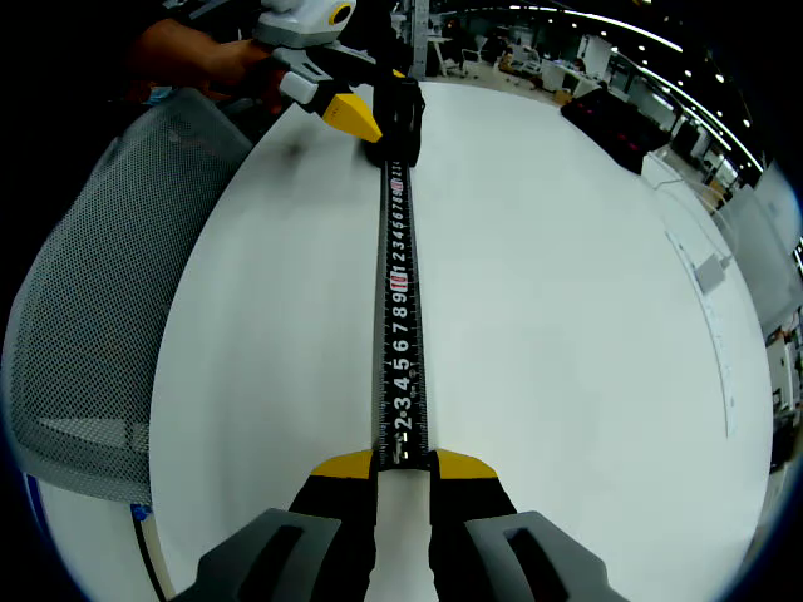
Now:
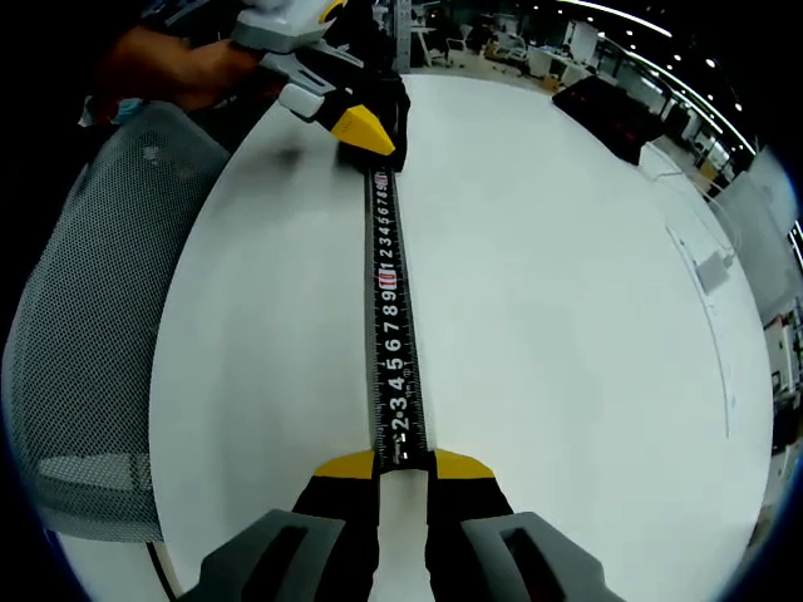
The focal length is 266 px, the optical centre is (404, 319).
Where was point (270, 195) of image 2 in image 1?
[290, 186]
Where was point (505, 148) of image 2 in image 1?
[513, 155]
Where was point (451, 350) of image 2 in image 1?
[455, 333]
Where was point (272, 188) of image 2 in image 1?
[292, 181]
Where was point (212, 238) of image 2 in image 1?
[232, 224]
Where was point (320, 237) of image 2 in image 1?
[337, 227]
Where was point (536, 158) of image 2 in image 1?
[542, 166]
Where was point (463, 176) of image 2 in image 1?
[473, 179]
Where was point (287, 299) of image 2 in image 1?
[303, 280]
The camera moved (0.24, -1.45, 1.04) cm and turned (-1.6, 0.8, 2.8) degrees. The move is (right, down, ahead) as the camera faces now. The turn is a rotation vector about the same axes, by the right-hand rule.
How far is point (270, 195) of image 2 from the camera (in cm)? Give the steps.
Same point in image 1: (290, 186)
Lens distortion: too large to triangulate
Estimated depth ≈ 20.0 cm
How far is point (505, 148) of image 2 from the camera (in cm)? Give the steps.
Same point in image 1: (513, 155)
Lens distortion: too large to triangulate
Estimated depth ≈ 22.5 cm
